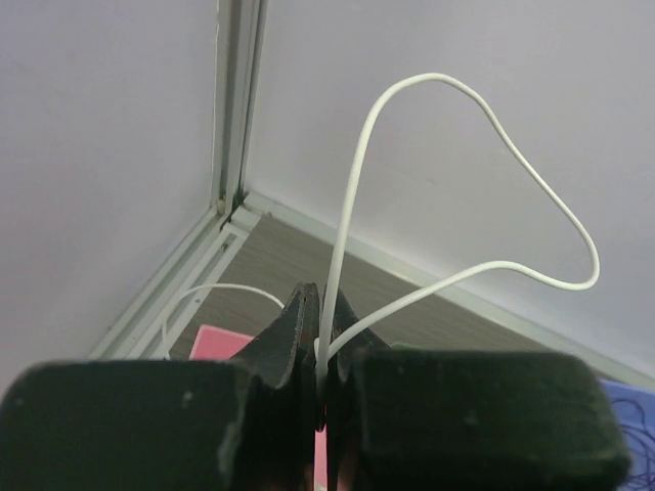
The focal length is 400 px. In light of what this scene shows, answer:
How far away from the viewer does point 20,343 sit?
0.883 feet

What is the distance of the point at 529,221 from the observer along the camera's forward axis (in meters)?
0.393

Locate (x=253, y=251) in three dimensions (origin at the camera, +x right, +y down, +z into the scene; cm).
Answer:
(-8.1, 0.4, 43.2)

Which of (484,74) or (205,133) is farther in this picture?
(205,133)

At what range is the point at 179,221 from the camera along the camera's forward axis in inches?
17.02

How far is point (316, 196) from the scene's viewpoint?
0.473 m

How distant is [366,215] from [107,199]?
268 millimetres

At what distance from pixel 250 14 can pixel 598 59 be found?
0.266 metres

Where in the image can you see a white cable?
(463, 105)

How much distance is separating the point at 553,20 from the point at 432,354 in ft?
1.076

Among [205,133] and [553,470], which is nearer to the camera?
[553,470]

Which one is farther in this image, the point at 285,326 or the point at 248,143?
the point at 248,143

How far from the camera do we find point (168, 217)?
40.1cm

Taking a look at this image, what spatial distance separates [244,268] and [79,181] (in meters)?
0.189

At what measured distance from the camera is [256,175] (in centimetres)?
48.3

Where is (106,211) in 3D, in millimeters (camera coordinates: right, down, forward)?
(-164, -27, 296)

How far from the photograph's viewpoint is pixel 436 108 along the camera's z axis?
1.144 ft

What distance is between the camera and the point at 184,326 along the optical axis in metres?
0.377
